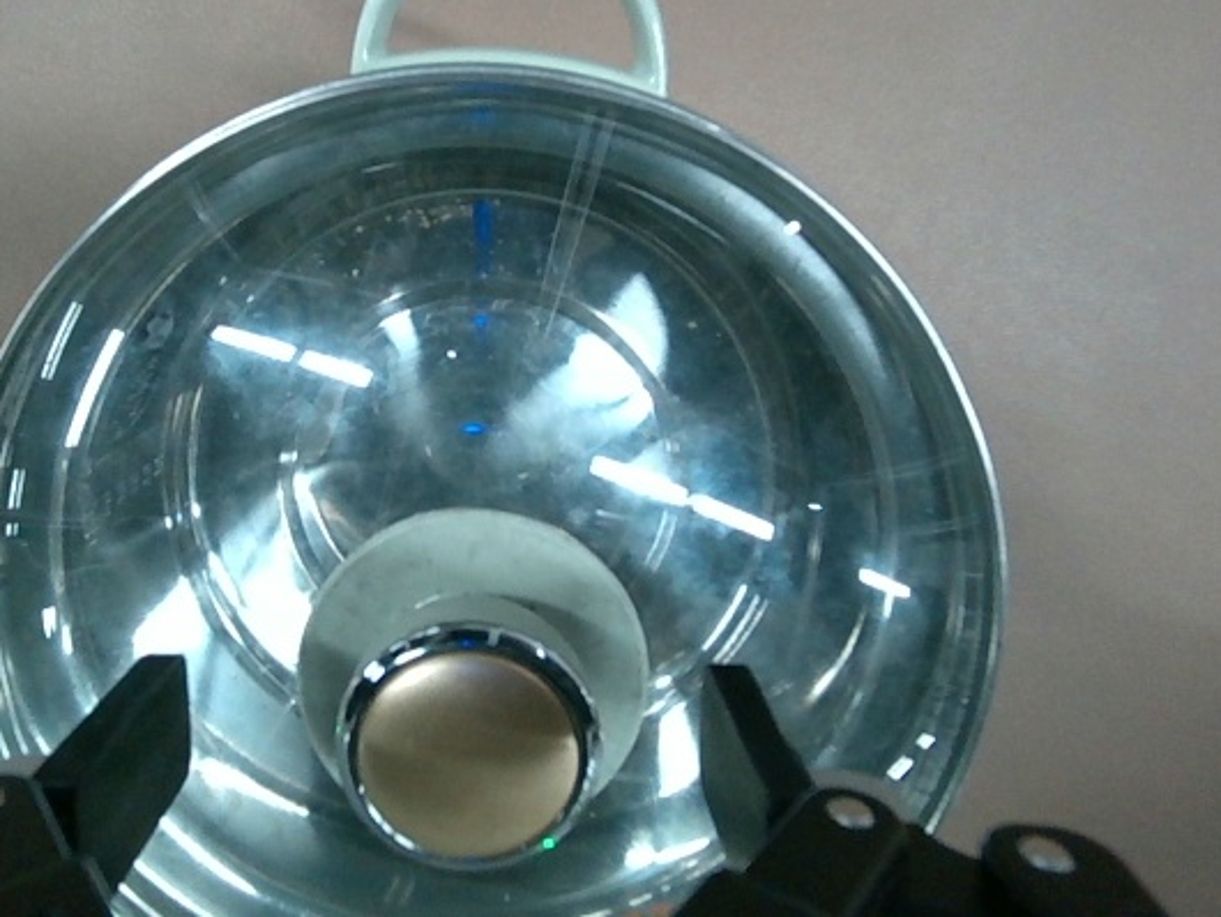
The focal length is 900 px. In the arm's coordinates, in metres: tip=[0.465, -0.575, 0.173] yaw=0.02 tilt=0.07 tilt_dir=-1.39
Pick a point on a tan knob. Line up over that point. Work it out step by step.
Tan knob: at (466, 749)
Going straight down, the gripper lands at: (446, 711)
Error right in the image ≈ 0.004 m
Error up in the image ≈ 0.004 m
Image right, in the arm's axes = (cos(yaw), sin(yaw)) = (cos(0.02), sin(0.02)) = (1.000, 0.020)
Image up, in the arm's axes = (-sin(yaw), cos(yaw)) = (-0.020, 1.000)
Move = error right × image right + error up × image up = 0.004 × (1.000, 0.020) + 0.004 × (-0.020, 1.000) = (0.004, 0.004) m
New position = tip + move = (0.465, -0.575) + (0.004, 0.004) = (0.469, -0.571) m
Length of the move = √(0.004² + 0.004²) = 0.006 m
Lined up before moving (within 0.02 m)? 0.006 < 0.02, so yes
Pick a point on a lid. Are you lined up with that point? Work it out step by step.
Lid: at (461, 289)
Going straight down, the gripper lands at: (446, 711)
Error right in the image ≈ -0.001 m
Error up in the image ≈ 0.070 m
Image right, in the arm's axes = (cos(yaw), sin(yaw)) = (cos(0.02), sin(0.02)) = (1.000, 0.020)
Image up, in the arm's axes = (-sin(yaw), cos(yaw)) = (-0.020, 1.000)
Move = error right × image right + error up × image up = -0.001 × (1.000, 0.020) + 0.070 × (-0.020, 1.000) = (-0.002, 0.070) m
New position = tip + move = (0.465, -0.575) + (-0.002, 0.070) = (0.463, -0.505) m
Length of the move = √((-0.002)² + 0.070²) = 0.070 m
Lined up (within 0.02 m)? 0.070 ≥ 0.02, so no
